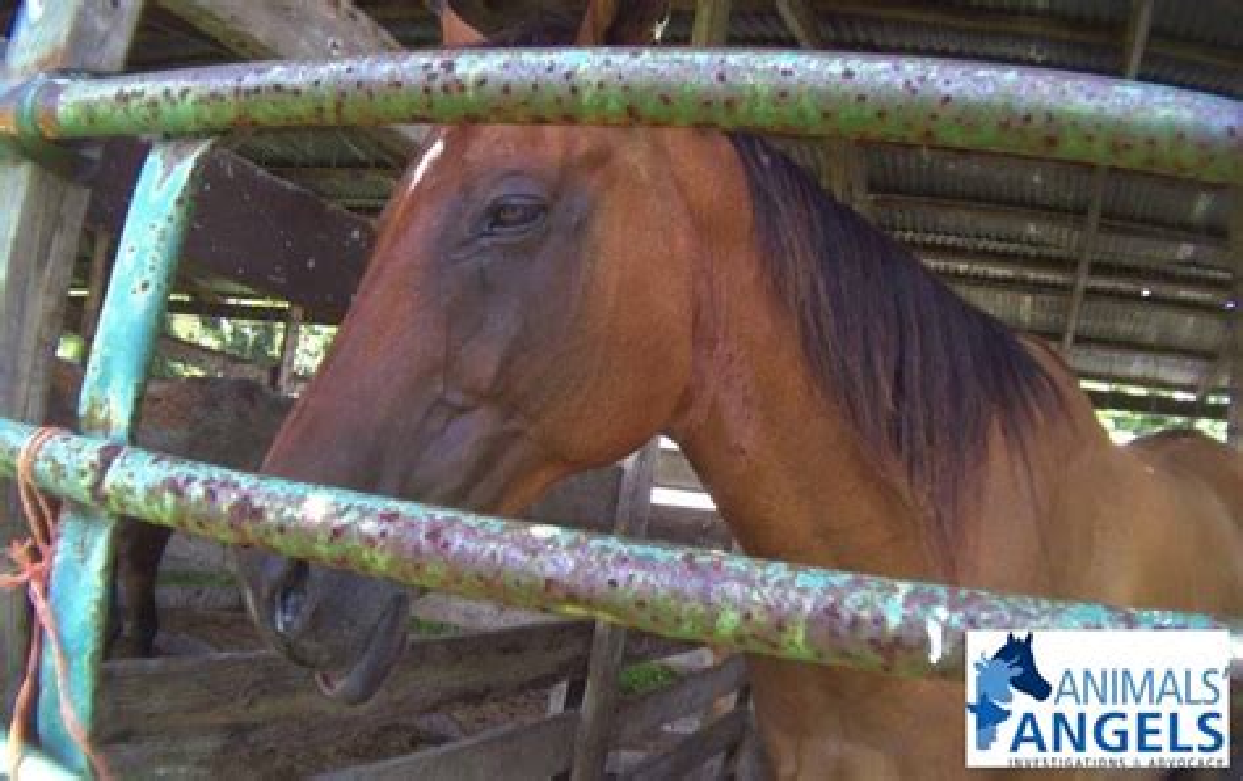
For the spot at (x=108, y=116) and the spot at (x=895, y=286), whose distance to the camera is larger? spot at (x=895, y=286)
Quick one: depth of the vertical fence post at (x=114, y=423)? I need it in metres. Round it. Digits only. 1.2
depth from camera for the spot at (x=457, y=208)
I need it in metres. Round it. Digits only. 1.5
